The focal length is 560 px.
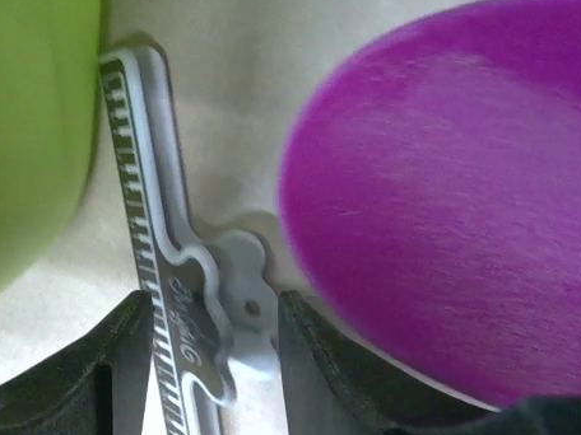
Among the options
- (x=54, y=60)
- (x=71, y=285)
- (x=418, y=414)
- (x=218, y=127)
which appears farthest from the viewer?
(x=71, y=285)

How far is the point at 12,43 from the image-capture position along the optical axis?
109mm

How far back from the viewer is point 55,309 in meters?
0.196

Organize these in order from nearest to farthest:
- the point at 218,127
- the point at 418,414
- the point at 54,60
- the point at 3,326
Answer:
the point at 418,414
the point at 54,60
the point at 218,127
the point at 3,326

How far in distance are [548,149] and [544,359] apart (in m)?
0.041

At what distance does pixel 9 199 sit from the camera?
0.122m

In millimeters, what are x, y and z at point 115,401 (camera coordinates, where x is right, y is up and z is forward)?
(-28, -30, 86)

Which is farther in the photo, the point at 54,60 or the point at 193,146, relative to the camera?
the point at 193,146

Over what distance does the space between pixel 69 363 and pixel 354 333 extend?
7.2 cm

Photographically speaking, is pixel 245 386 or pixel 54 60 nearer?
pixel 54 60

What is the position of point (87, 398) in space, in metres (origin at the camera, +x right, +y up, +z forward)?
(-0.029, -0.026, 0.075)

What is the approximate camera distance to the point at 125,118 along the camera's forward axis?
0.155m

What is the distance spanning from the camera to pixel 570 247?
0.362 feet

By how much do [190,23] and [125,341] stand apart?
3.39 inches

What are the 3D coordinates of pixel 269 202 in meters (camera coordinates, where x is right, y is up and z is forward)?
(-0.006, 0.004, 0.149)

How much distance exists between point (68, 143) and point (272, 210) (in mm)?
58

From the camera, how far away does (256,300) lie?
0.156 meters

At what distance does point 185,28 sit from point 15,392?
0.104m

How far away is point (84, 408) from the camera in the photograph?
0.233ft

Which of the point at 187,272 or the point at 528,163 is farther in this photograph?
the point at 187,272

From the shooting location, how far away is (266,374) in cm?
16.2

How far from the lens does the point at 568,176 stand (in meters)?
0.107
